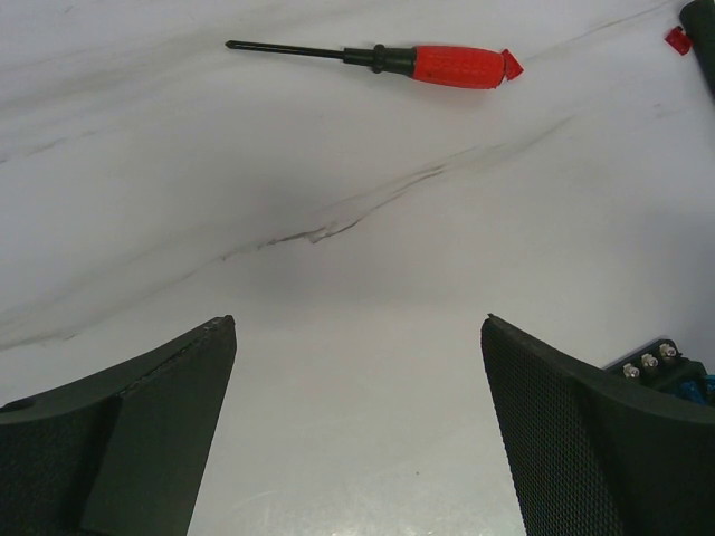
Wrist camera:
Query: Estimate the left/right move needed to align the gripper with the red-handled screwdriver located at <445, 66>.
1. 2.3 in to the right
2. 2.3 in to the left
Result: 1
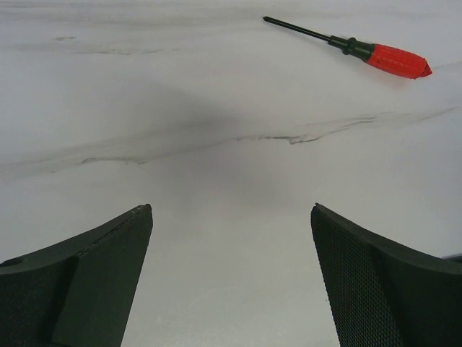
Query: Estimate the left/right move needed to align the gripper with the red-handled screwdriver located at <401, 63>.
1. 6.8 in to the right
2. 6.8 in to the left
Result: 1
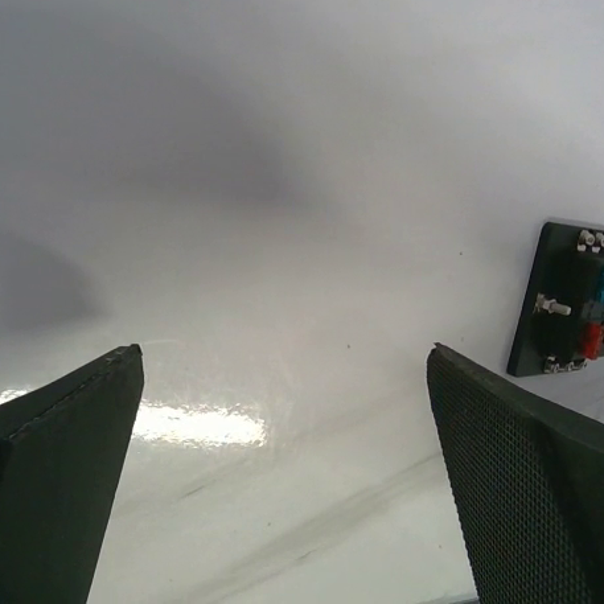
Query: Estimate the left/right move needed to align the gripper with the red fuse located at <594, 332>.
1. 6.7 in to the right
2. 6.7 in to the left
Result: 1
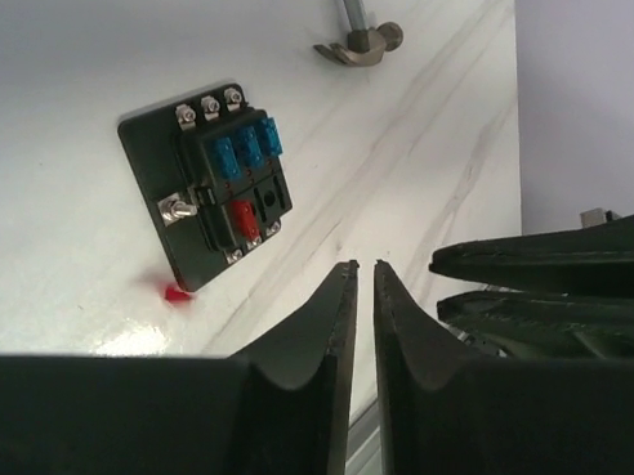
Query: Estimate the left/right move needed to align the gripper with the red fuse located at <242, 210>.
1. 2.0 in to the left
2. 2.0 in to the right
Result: 1
